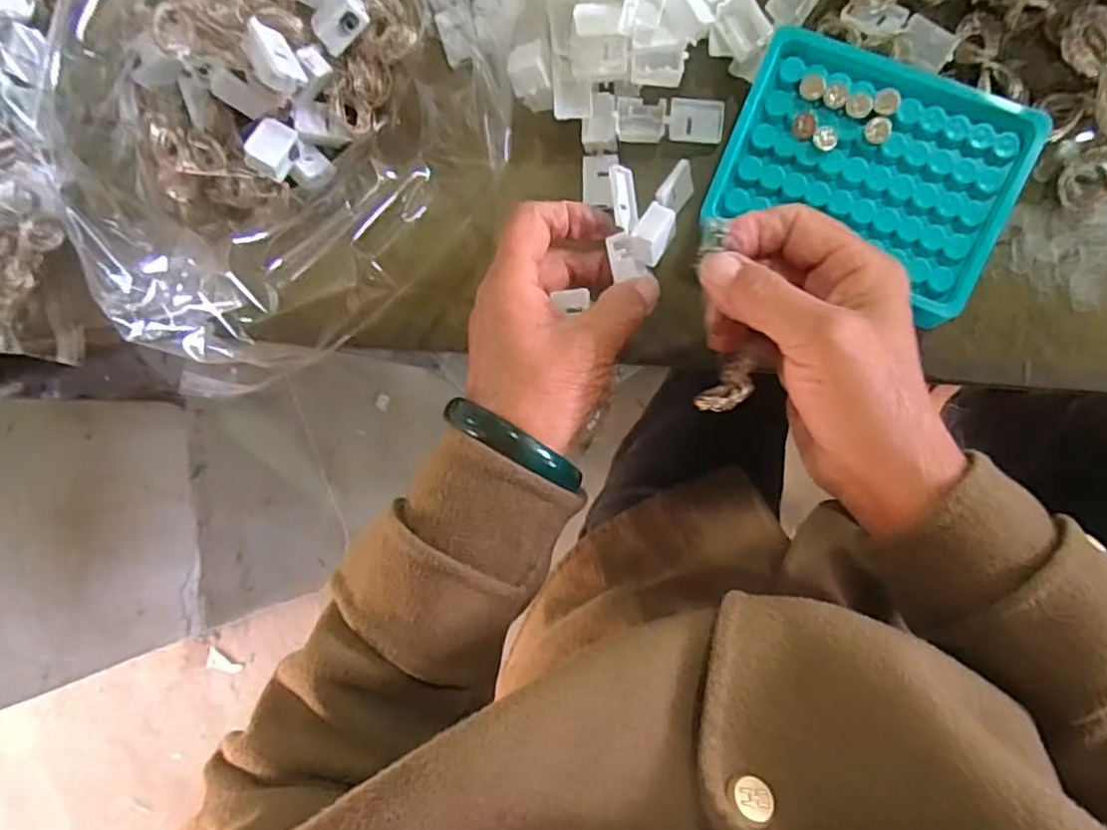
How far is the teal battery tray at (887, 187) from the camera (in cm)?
29.6
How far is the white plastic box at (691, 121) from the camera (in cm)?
32.7
